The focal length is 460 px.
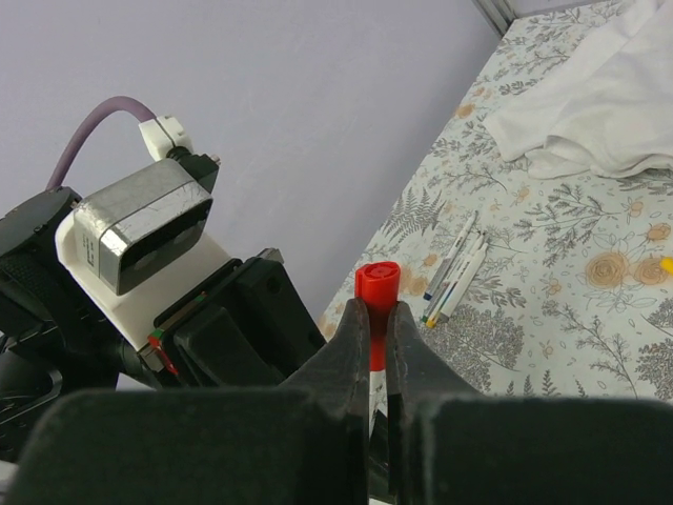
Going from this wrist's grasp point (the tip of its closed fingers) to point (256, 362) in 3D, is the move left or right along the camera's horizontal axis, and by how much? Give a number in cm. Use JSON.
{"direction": "left", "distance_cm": 4.9}

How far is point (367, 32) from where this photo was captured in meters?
0.689

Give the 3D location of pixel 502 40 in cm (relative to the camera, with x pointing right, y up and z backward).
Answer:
(27.6, 35.3, -73.5)

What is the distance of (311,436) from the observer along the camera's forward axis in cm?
4.0

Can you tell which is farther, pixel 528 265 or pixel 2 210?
pixel 2 210

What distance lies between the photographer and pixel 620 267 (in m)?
0.395

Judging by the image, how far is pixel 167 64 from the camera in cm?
59.5

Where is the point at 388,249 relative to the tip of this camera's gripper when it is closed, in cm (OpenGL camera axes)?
(6.5, 2.3, -53.7)

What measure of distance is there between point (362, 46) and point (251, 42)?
0.551 feet

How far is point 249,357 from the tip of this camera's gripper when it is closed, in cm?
7.5

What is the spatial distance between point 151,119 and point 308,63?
49.7 centimetres

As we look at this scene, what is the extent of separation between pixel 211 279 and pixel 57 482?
0.185 metres

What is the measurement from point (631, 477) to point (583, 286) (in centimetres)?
44.4

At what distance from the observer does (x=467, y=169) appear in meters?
0.636

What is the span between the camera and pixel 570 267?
43.6 centimetres

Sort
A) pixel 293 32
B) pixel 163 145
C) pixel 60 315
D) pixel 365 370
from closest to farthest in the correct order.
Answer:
pixel 365 370 < pixel 163 145 < pixel 60 315 < pixel 293 32

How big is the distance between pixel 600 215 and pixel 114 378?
1.457 feet

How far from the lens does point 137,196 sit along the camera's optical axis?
0.549 feet

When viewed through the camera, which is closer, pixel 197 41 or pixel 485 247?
pixel 485 247

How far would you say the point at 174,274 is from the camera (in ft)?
0.672

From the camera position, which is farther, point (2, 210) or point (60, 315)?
point (2, 210)

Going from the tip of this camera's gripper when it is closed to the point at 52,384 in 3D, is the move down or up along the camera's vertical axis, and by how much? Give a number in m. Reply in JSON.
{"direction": "down", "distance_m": 0.055}

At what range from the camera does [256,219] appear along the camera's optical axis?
2.287ft

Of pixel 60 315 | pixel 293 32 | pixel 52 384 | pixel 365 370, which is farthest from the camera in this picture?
pixel 293 32

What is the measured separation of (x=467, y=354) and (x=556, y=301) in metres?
0.110

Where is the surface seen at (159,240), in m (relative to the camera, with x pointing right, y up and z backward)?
(-0.063, 0.004, -0.172)

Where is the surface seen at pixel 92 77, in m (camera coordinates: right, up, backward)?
(-0.286, 0.206, -0.567)
